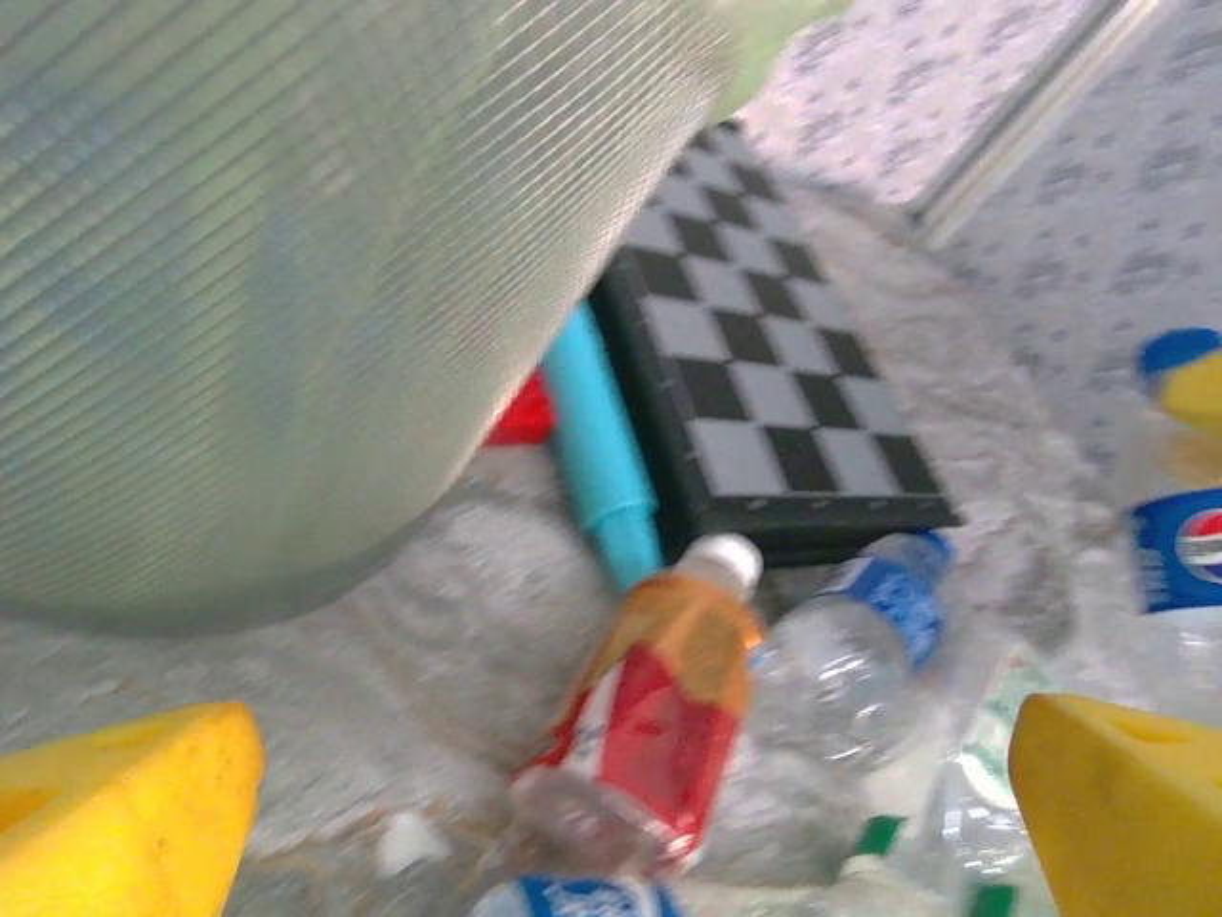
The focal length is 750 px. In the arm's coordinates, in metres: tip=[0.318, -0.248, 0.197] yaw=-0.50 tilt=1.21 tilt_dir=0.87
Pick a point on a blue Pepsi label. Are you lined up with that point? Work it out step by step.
Blue Pepsi label: at (1177, 530)
Where the gripper would land if lowered vertically: below the picture
Offset right in the picture ≈ 0.231 m
Offset up in the picture ≈ 0.121 m
Picture right, in the arm's axes = (cos(yaw), sin(yaw)) = (cos(-0.50), sin(-0.50)) = (0.878, -0.479)
Picture up, in the arm's axes = (-sin(yaw), cos(yaw)) = (0.479, 0.878)
Move = offset right × picture right + offset up × picture up = 0.231 × (0.878, -0.479) + 0.121 × (0.479, 0.878) = (0.261, -0.004) m
Target = tip + move = (0.318, -0.248) + (0.261, -0.004) = (0.579, -0.252) m
Length of the move = √(0.261² + (-0.004)²) = 0.261 m
Lined up (within 0.02 m)? 0.261 ≥ 0.02, so no
